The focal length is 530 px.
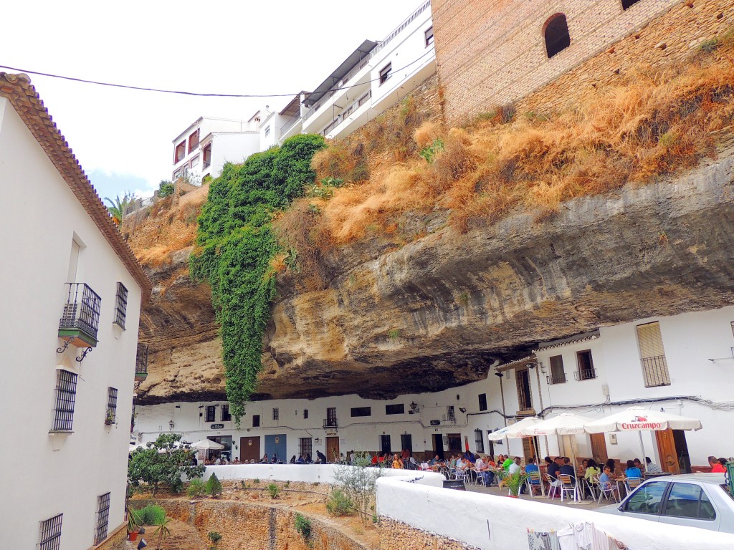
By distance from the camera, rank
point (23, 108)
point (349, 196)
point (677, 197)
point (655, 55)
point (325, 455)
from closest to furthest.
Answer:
point (23, 108)
point (677, 197)
point (655, 55)
point (349, 196)
point (325, 455)

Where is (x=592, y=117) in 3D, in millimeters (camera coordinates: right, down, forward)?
(5718, -3991, 13539)

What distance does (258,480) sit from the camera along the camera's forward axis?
22625 millimetres

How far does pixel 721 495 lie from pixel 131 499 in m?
22.7

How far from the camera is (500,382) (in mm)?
19609

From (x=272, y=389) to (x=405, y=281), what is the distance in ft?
43.6

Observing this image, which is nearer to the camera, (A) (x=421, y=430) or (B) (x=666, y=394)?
(B) (x=666, y=394)

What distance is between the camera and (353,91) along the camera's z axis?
31.0 metres

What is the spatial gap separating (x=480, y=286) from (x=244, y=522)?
506 inches

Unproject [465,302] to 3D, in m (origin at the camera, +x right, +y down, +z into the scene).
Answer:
(2.77, 0.78, 15.00)

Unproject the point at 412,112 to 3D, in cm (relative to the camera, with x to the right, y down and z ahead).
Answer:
(187, -667, 2194)

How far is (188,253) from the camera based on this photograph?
81.6 ft

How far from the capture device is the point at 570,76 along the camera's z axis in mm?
16297

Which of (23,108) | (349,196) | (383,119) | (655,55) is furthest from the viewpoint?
(383,119)

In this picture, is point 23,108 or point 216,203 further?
point 216,203

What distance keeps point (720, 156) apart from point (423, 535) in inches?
371

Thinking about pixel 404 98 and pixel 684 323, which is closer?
pixel 684 323

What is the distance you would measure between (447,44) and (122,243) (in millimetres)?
14527

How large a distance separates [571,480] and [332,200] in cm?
1152

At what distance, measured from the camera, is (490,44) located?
62.5 feet

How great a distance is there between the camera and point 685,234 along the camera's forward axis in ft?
36.0

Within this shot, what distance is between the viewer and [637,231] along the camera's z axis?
11492 millimetres

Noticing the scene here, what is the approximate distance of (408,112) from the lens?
72.1 feet
